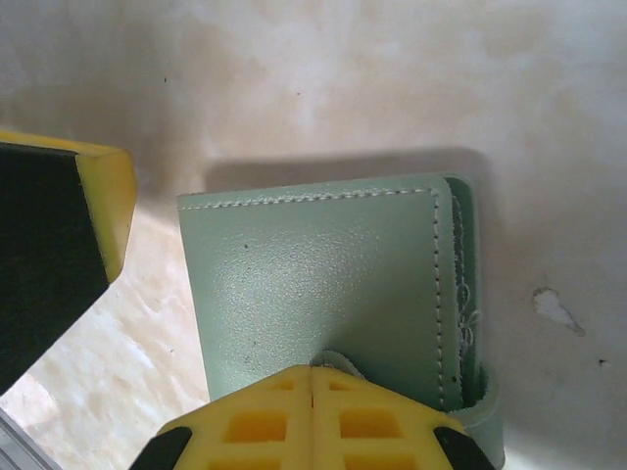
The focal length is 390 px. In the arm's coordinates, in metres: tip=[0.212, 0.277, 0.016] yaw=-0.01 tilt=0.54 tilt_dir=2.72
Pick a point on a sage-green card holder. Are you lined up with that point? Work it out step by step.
Sage-green card holder: at (313, 284)
Going straight down, the gripper lands at: (343, 353)
Error right in the image: about -0.002 m
Error up in the image: about 0.025 m
Image right, in the arm's axes = (cos(yaw), sin(yaw)) = (cos(-0.01), sin(-0.01)) = (1.000, -0.010)
Image up, in the arm's axes = (-sin(yaw), cos(yaw)) = (0.010, 1.000)
Move = error right * image right + error up * image up = -0.002 * (1.000, -0.010) + 0.025 * (0.010, 1.000) = (-0.002, 0.025) m
Target = tip + move = (0.212, 0.277) + (-0.002, 0.025) = (0.210, 0.302) m
Length of the move = sqrt((-0.002)^2 + 0.025^2) = 0.025 m
Lined up (within 0.02 m)? 0.025 >= 0.02, so no
